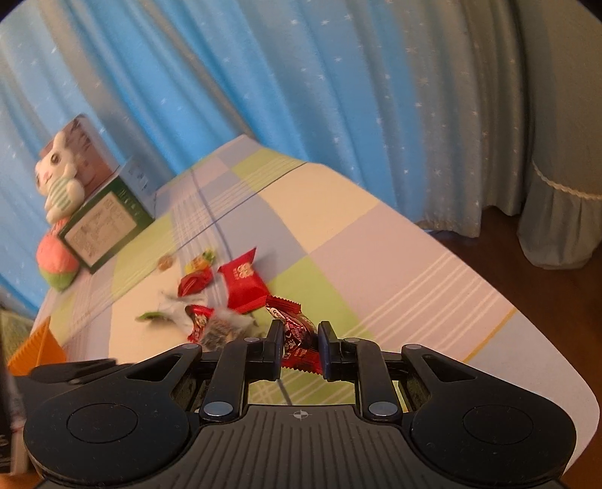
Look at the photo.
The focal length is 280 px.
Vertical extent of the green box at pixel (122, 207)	119 mm.
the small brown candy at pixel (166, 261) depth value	381 mm.
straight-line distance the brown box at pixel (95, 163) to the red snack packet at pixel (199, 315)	559 mm.
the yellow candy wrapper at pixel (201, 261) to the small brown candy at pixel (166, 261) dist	90 mm.
